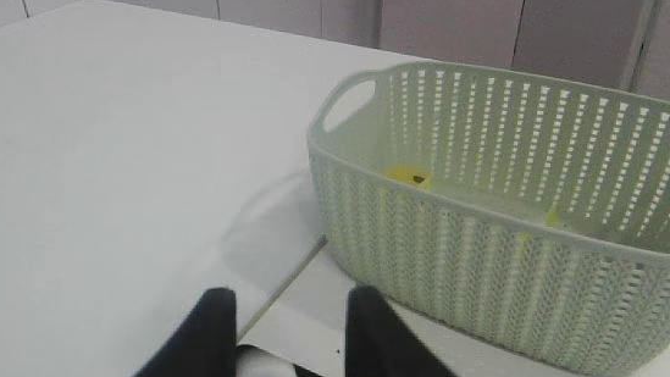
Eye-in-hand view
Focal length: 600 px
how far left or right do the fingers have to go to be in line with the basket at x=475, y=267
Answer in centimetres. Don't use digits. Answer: nine centimetres right
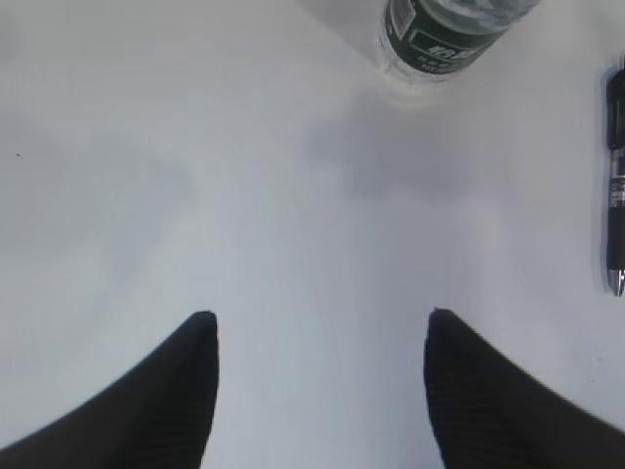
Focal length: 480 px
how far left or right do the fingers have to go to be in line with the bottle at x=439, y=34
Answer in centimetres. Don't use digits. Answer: five centimetres right
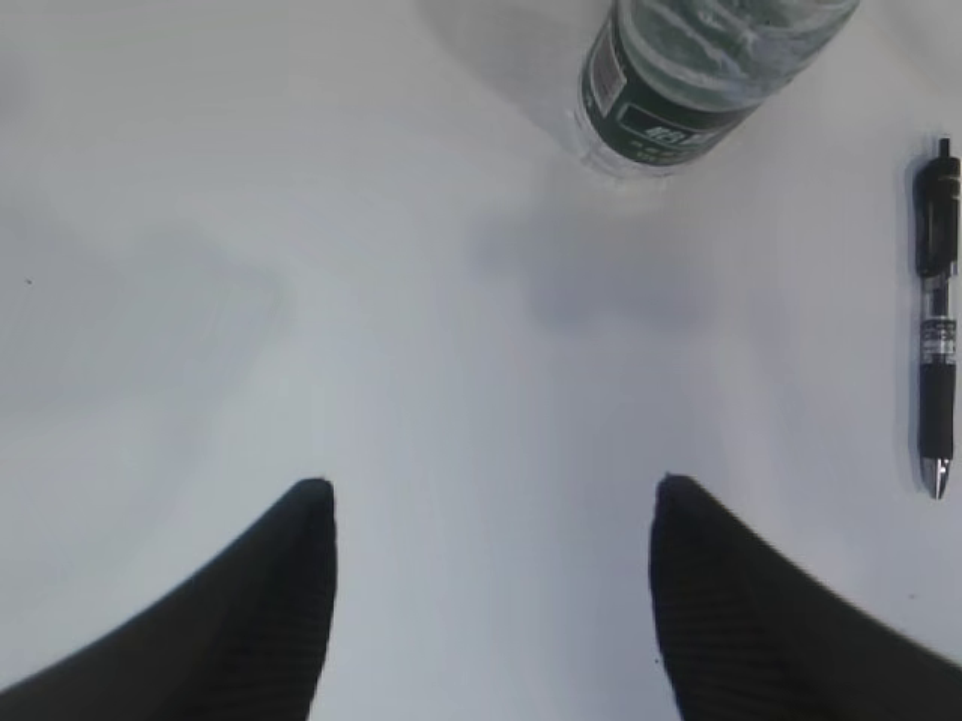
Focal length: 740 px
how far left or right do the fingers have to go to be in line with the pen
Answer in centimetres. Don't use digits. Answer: seventeen centimetres right
